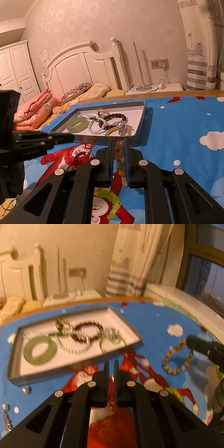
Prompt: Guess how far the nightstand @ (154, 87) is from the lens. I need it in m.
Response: 0.994

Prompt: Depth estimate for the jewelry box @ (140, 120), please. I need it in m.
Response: 0.265

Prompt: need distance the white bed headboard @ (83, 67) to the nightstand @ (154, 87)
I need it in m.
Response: 0.867

